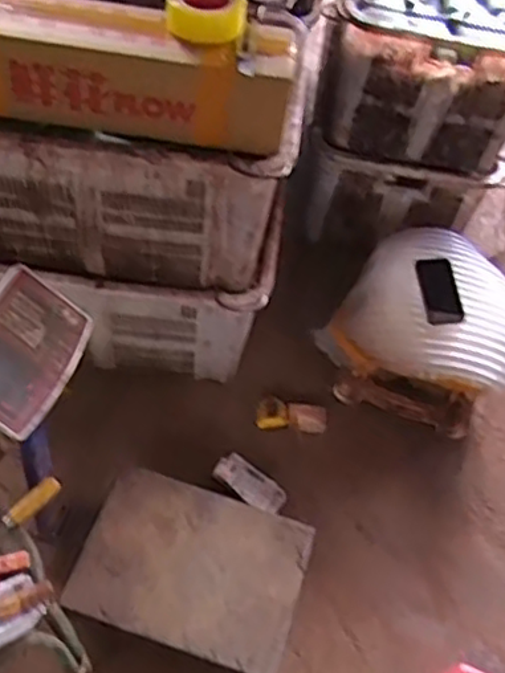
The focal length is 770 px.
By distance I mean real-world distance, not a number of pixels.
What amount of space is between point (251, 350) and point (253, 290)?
37.0cm

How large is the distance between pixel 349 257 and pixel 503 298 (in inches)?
22.25

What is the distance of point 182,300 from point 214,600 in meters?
0.580

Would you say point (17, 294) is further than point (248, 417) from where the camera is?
No

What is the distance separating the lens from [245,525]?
1.534 m

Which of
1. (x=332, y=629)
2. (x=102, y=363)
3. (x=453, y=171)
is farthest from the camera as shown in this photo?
(x=453, y=171)

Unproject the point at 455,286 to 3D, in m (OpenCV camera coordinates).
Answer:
(0.450, -0.111, 1.694)

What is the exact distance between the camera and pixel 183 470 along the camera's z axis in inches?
66.95

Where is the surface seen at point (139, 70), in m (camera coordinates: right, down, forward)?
(-0.173, -0.408, 1.166)

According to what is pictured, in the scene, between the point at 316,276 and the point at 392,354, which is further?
the point at 316,276

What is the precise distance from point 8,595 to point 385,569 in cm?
84.1

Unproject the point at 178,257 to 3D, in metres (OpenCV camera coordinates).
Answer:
(-0.143, -0.152, 1.472)

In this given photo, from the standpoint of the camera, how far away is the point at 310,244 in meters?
2.139

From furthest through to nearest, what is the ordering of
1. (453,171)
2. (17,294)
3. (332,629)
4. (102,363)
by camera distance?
(453,171) > (102,363) > (332,629) > (17,294)

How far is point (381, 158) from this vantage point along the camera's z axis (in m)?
1.917

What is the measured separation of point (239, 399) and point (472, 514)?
0.595 meters

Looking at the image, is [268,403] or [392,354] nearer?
[392,354]

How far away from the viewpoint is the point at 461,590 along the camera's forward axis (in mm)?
1659

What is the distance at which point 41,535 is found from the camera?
1.495m

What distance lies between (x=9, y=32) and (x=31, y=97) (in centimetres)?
11.0

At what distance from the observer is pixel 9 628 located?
1.111m

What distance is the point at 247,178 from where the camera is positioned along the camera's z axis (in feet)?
4.144

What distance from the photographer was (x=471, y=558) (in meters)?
1.697
